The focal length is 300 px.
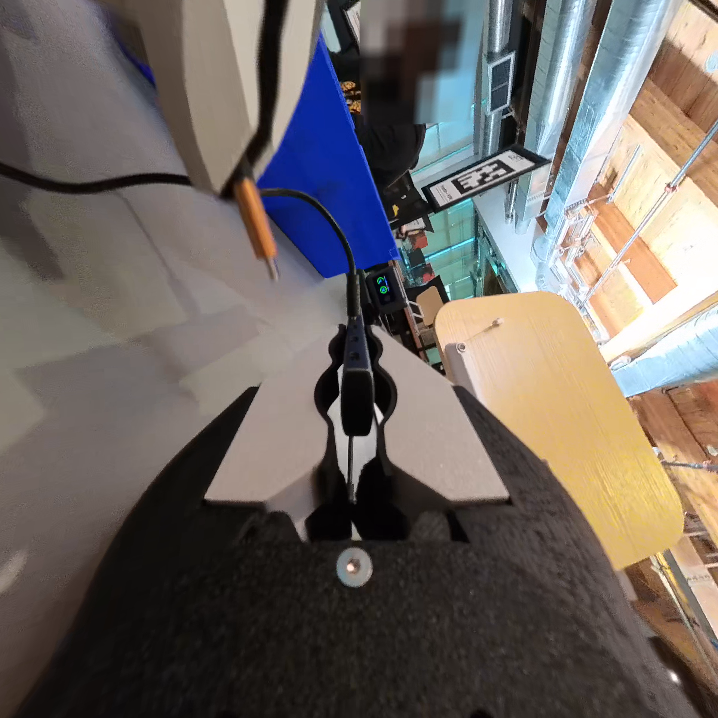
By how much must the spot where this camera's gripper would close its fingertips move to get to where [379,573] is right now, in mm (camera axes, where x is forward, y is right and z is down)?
(-103, 4, 50)

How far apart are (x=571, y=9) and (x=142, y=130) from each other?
4.20m

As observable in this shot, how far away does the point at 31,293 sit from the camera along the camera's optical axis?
9.0cm

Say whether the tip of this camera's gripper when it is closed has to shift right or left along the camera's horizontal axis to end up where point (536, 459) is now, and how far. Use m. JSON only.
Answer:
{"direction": "right", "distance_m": 0.043}

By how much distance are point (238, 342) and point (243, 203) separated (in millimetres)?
107

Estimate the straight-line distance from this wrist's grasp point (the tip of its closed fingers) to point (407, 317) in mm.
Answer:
2390

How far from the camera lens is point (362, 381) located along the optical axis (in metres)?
0.09

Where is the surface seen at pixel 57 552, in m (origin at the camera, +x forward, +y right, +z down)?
(0.077, -0.077, 0.050)

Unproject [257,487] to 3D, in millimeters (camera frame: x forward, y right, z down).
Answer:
(66, -22, 28)

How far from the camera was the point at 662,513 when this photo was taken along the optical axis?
1.141 ft

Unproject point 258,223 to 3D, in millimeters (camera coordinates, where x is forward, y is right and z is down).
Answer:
(88, -29, -39)

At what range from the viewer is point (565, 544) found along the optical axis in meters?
0.06

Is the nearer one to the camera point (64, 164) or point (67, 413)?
point (67, 413)

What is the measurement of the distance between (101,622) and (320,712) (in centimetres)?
3.7

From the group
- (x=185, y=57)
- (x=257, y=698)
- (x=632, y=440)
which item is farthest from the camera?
(x=632, y=440)

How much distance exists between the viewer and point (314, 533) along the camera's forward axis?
18.2 centimetres

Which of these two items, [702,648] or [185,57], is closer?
[185,57]

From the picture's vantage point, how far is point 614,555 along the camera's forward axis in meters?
0.32

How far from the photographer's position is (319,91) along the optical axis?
19.7 cm

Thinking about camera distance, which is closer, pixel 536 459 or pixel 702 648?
pixel 536 459

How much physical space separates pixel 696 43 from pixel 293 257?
420.0cm

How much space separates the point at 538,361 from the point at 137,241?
43.1 centimetres

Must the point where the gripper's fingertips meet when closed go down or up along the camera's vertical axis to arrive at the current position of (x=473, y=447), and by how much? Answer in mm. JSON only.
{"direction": "down", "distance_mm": 37}

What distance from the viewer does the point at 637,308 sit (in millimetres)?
4060

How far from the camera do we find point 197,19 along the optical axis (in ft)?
0.19

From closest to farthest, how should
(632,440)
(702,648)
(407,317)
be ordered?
(632,440) < (407,317) < (702,648)

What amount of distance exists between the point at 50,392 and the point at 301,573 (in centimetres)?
9.2
